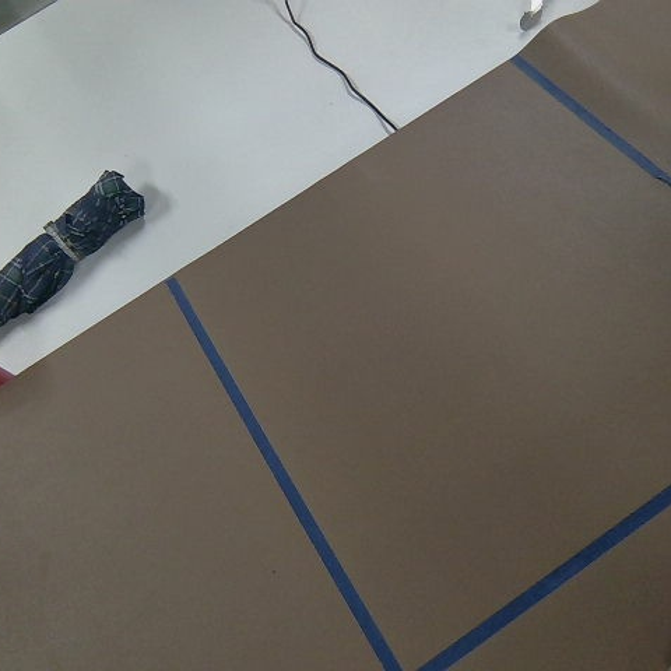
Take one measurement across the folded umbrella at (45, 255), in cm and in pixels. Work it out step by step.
Actual size ≈ 5.9 cm
Endpoints: (32, 241), (67, 280)
Apparent size = √((67 − 32)² + (280 − 241)²) = 52 px
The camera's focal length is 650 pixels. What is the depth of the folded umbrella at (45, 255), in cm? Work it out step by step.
Depth = focal length × actual size ÷ apparent size = 650 × 5.9 ÷ 52 = 73.8 cm
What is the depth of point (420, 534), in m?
0.467
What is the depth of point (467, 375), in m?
0.512
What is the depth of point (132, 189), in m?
0.773
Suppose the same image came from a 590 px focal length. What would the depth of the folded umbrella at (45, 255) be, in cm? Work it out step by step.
Depth = focal length × actual size ÷ apparent size = 590 × 5.9 ÷ 52 = 66.9 cm
